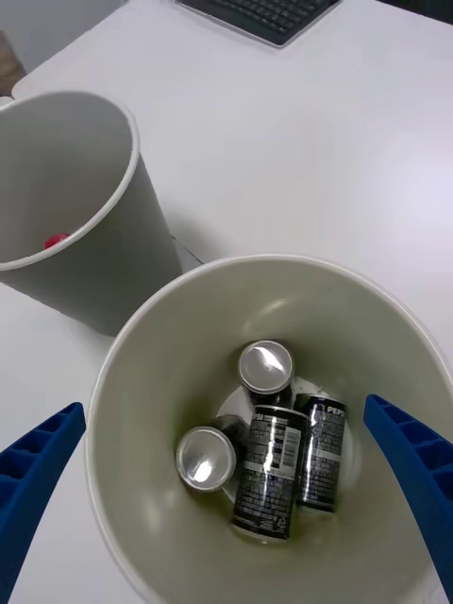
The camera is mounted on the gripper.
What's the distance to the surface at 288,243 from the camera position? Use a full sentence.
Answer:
The surface at 288,243 lies at roughly 51 cm from the camera.
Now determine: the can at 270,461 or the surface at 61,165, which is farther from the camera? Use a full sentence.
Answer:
Between the can at 270,461 and the surface at 61,165, the one lying at greater depth is the surface at 61,165.
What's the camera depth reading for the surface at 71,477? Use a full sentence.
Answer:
Measured from the camera, the surface at 71,477 is 43 cm away.
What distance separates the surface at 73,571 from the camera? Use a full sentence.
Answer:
The z-distance from the camera to the surface at 73,571 is 38 cm.
